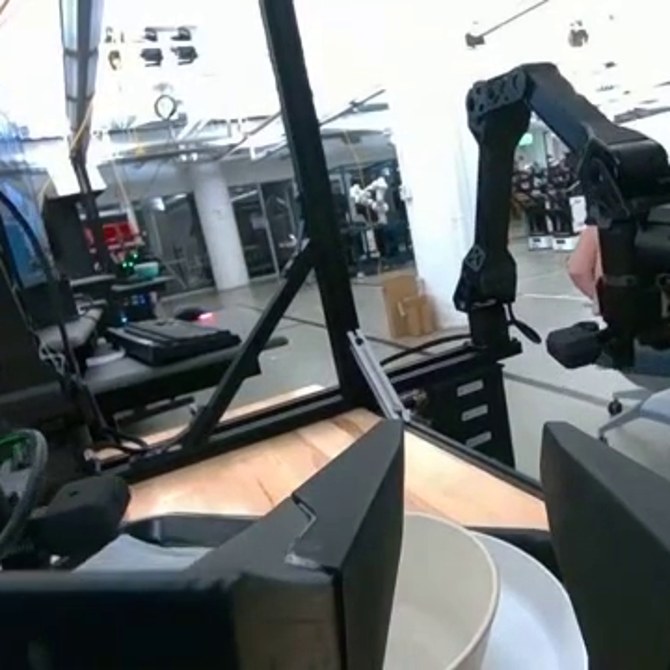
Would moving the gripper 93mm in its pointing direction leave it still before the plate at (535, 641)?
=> Yes
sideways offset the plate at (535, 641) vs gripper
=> Right 56mm
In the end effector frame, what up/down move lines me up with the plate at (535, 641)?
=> Down 226mm
